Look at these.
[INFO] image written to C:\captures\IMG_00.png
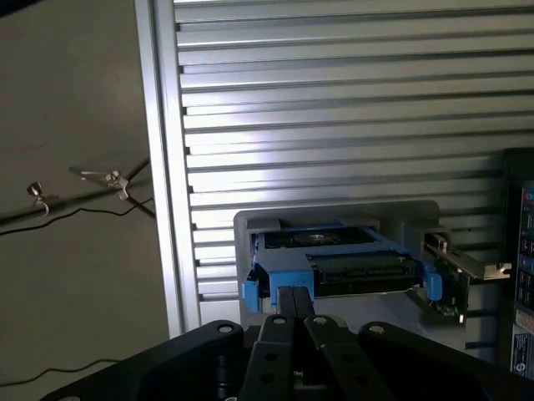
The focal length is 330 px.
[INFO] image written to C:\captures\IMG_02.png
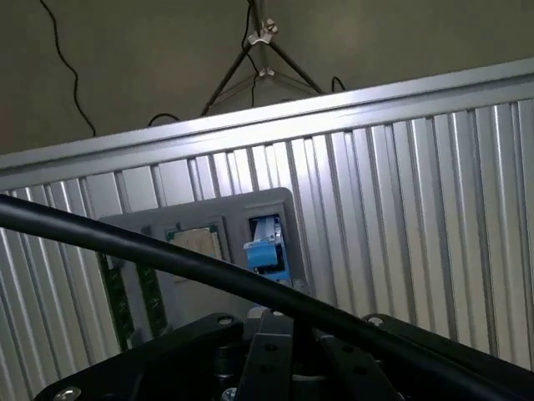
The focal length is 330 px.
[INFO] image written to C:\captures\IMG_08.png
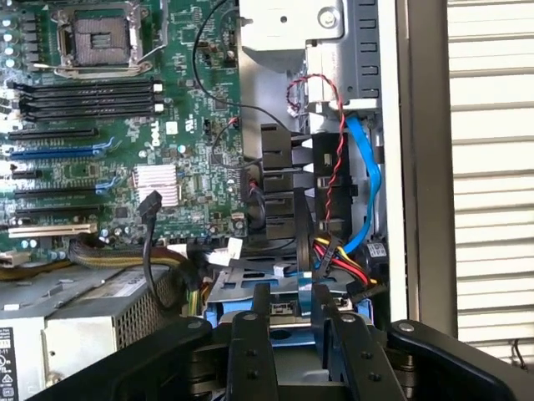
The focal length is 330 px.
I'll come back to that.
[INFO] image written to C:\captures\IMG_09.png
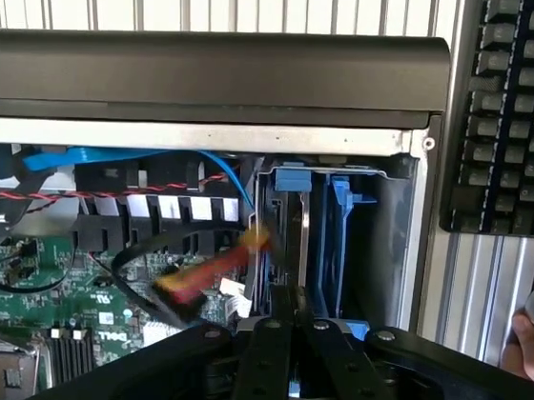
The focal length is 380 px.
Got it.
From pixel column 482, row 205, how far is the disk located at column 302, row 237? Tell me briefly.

approx 0.194m

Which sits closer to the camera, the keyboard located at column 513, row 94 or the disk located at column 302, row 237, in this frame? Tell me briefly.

the disk

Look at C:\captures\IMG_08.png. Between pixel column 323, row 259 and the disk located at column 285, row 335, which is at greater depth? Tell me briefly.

The disk located at column 285, row 335 is farther.

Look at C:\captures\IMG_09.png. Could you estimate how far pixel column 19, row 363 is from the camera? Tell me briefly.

0.356m from the camera.

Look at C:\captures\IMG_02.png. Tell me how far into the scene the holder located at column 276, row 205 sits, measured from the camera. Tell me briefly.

That's 0.308m.

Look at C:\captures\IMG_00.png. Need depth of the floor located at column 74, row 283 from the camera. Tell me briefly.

About 1.248m from the camera.

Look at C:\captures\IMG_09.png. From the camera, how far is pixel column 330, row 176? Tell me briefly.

Depth: 0.200m.

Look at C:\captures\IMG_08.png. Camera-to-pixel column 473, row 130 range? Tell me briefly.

Looks like 0.389m.

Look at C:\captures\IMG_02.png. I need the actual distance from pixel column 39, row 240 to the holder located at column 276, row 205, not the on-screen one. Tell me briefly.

Just about 0.264m.

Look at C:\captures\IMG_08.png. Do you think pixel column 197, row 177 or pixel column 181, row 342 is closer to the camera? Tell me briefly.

It's pixel column 181, row 342.

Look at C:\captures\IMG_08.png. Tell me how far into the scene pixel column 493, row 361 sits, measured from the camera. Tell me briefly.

Roughly 0.084m from the viewpoint.

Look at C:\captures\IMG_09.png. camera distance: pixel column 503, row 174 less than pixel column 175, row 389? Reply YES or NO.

NO.

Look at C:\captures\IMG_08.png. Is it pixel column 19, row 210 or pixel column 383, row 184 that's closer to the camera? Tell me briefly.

The nearer one is pixel column 383, row 184.

